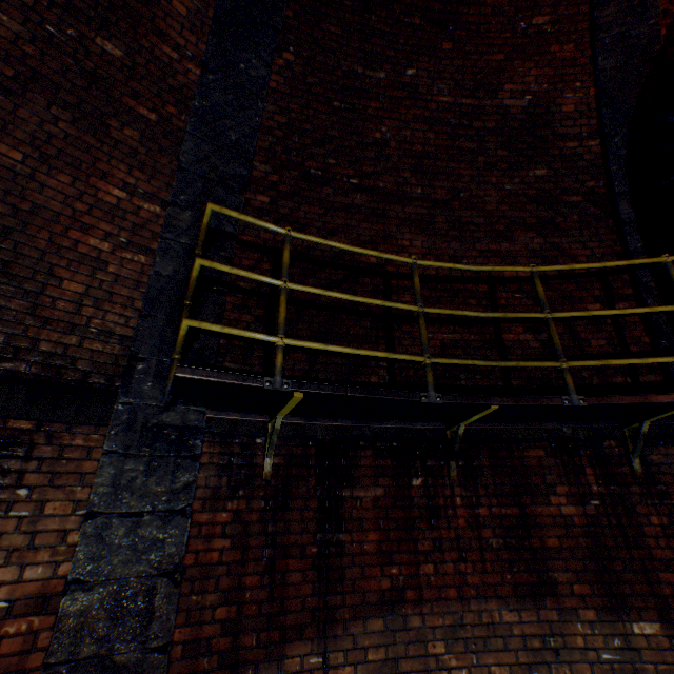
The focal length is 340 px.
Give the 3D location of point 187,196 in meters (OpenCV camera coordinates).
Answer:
(-1.46, -1.38, 3.31)

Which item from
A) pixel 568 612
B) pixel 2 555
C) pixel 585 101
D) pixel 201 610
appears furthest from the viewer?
pixel 585 101

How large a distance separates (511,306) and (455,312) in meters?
1.73

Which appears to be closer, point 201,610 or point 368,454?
point 201,610

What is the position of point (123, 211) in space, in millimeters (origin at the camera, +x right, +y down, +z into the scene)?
(-1992, -1176, 3148)

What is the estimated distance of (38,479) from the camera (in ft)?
7.68

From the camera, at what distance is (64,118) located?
2.97 metres

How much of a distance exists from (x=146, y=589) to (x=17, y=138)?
361cm

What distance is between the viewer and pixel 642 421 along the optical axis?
10.6 ft

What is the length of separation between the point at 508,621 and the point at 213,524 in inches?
107

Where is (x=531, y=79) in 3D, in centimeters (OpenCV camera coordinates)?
(253, -335, 439)

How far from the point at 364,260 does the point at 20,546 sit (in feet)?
12.6

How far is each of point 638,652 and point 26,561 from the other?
15.7 ft

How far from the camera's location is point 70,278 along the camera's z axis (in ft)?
9.24

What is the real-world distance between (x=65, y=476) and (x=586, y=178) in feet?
20.6

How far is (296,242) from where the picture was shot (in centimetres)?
391

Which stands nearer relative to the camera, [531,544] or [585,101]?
[531,544]

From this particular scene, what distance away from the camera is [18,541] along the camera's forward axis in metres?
2.18

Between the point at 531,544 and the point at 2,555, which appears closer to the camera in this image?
the point at 2,555

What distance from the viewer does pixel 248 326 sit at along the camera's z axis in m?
3.48

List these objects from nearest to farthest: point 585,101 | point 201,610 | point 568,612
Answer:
point 201,610
point 568,612
point 585,101

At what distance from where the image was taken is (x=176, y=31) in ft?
11.3

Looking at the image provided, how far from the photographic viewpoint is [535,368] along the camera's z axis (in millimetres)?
3939
